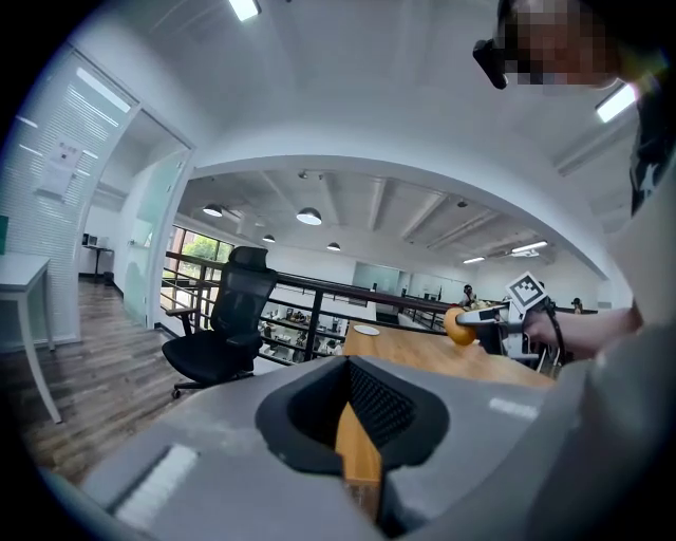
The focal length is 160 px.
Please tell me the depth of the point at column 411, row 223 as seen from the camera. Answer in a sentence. Looking through the camera, the point at column 411, row 223 is about 17.1 feet away.
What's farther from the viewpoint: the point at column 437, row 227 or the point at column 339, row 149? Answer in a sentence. Between the point at column 437, row 227 and the point at column 339, row 149, the more distant from the lens is the point at column 437, row 227.
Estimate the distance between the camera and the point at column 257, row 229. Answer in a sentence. The camera is separated from the point at column 257, row 229 by 20.3 feet.
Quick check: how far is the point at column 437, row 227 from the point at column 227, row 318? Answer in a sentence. distance from the point at column 437, row 227 to the point at column 227, row 318 is roughly 19.2 feet
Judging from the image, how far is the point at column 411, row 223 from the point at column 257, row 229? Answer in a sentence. distance from the point at column 411, row 223 to the point at column 257, row 229 is roughly 20.2 feet
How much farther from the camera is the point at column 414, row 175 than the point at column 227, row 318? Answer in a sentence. Seen from the camera, the point at column 414, row 175 lies further off than the point at column 227, row 318 by about 0.8 feet.
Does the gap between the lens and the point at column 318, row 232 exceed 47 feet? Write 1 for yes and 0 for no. 0
